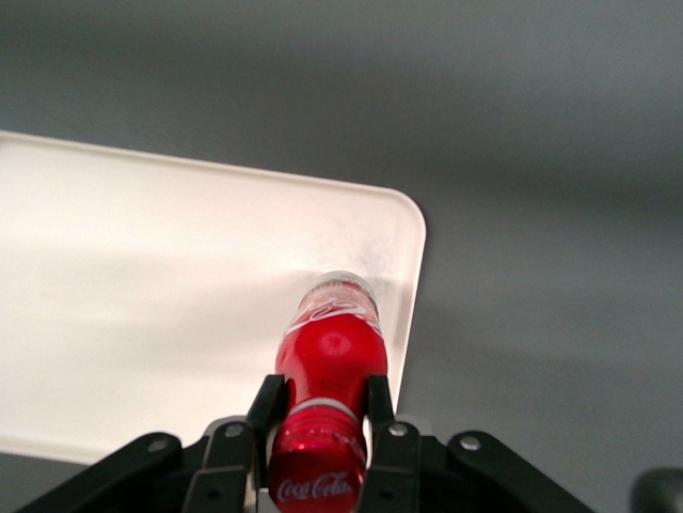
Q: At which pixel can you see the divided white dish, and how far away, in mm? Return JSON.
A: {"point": null, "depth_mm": null}
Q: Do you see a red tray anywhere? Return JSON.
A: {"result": false}
Q: Looking at this photo, what's the depth of the bottle? Measure in mm. Return JSON.
A: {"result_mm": 155}
